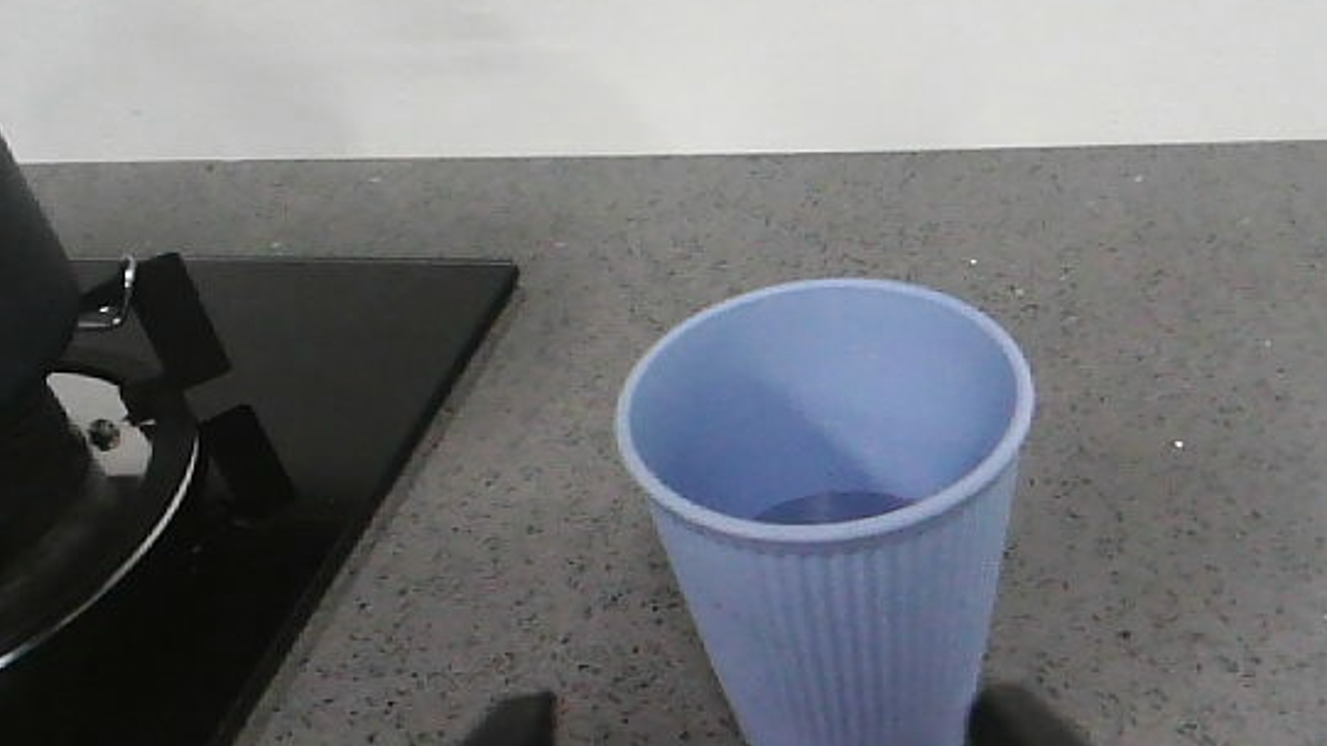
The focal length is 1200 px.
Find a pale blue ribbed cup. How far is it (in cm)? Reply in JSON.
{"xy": [822, 433], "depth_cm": 28.6}
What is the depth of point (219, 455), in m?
0.41
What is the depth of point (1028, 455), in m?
0.38
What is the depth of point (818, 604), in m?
0.22
